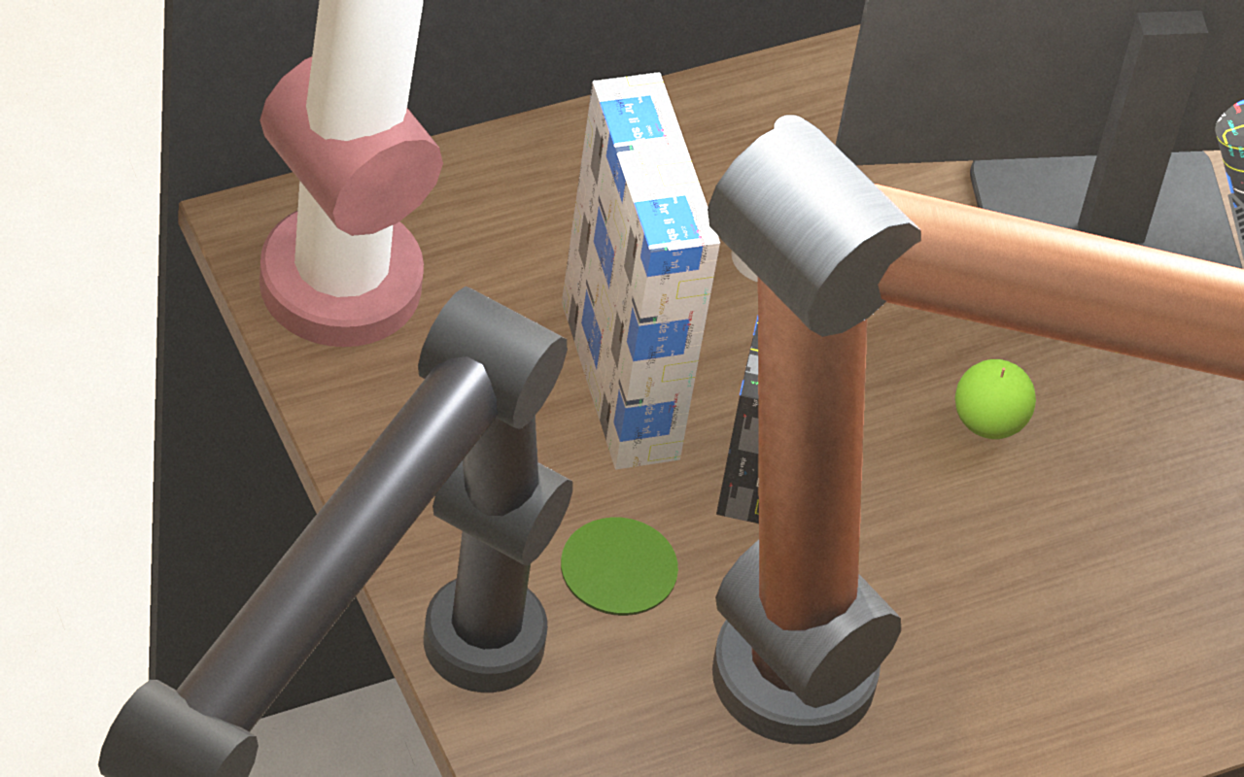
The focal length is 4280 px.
1. Compute the depth of the box near column 639, row 270 in camera coordinates. Reply in plain English.
Looks like 336 cm.
2. Which is at a greater distance from the camera, pixel column 930, row 213 or the coaster near column 619, row 566? Reply in plain English.
the coaster near column 619, row 566
3. distance from camera to the monitor near column 1058, row 109? Reply in plain English.
I'd say 362 cm.
